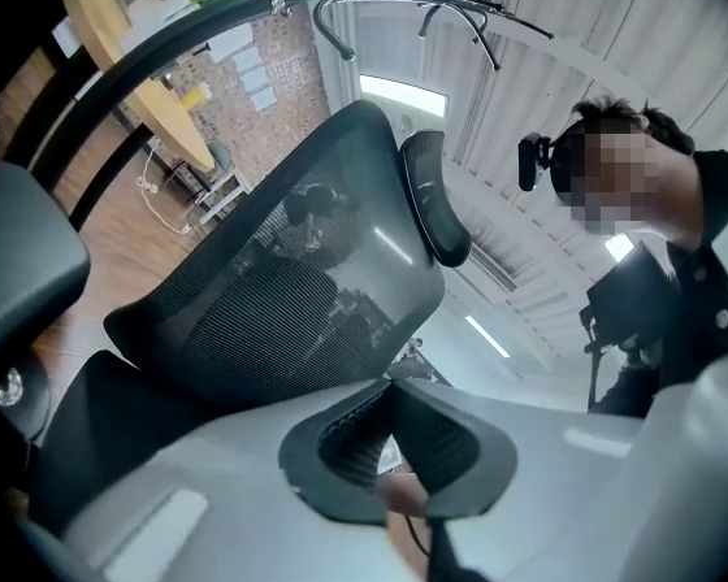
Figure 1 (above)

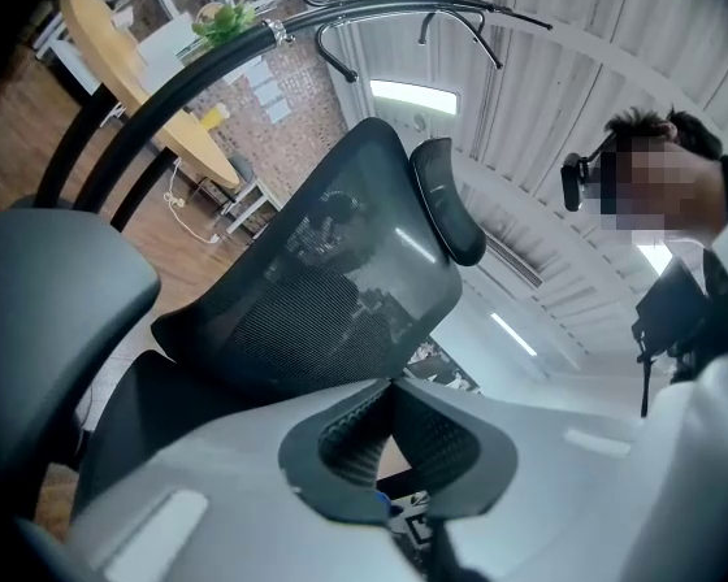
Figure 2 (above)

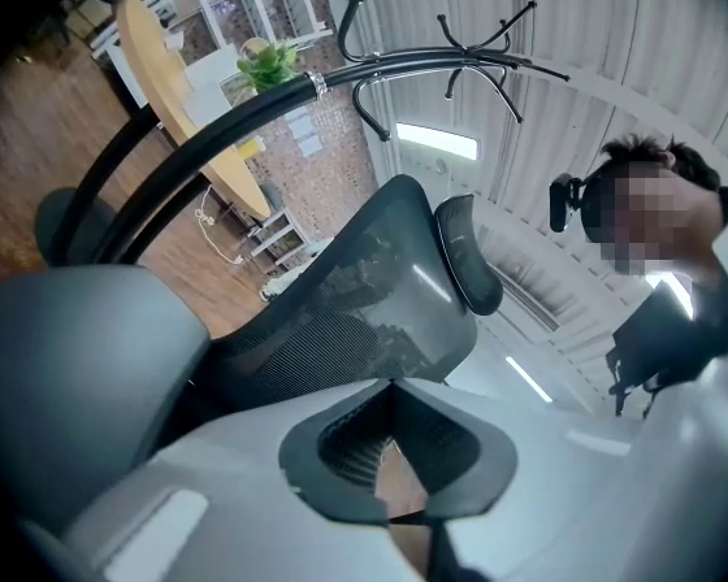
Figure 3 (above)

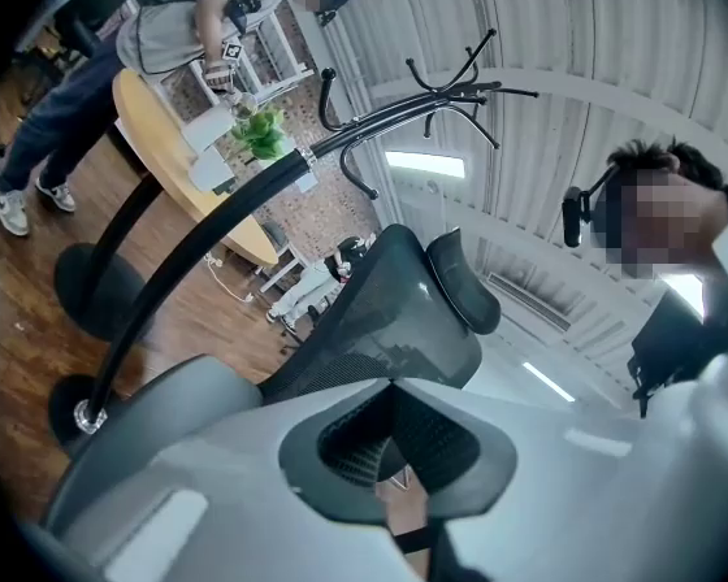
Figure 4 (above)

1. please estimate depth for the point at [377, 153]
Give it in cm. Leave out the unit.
227.8
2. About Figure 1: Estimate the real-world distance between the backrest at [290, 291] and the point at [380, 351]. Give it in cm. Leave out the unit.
24.0
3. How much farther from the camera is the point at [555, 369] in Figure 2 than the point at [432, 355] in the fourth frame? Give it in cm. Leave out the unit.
219.1
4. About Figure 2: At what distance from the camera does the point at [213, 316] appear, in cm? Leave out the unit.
21.9
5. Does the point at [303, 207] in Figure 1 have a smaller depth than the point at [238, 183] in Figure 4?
yes
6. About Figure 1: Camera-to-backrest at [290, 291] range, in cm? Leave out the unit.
24.4
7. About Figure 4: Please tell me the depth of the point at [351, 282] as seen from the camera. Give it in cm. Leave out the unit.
34.7
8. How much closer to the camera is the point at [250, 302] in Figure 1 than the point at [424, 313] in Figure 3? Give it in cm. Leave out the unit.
18.4
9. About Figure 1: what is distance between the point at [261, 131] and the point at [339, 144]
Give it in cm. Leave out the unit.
263.9
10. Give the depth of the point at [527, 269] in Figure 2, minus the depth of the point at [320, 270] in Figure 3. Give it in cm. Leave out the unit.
173.3
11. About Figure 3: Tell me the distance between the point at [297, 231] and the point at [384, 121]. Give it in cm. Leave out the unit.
185.3
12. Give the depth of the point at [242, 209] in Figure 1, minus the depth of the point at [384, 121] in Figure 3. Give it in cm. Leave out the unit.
-182.2
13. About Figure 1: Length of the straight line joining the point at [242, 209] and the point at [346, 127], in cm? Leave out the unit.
17.6
